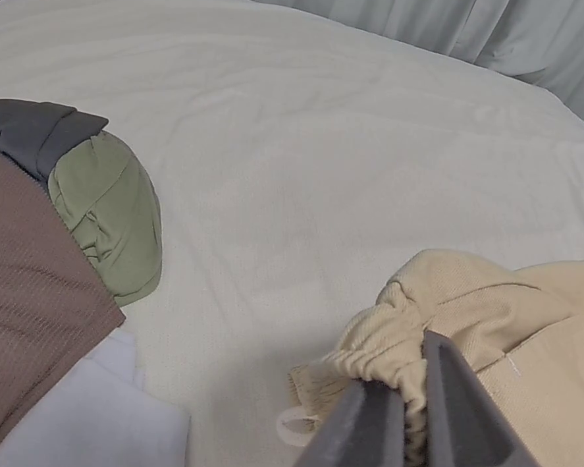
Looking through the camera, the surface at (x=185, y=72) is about 49 cm away.
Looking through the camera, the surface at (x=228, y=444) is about 20 cm away.
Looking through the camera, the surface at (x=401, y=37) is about 109 cm away.
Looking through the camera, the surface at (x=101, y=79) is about 43 cm away.
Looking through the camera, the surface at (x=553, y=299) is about 11 cm away.
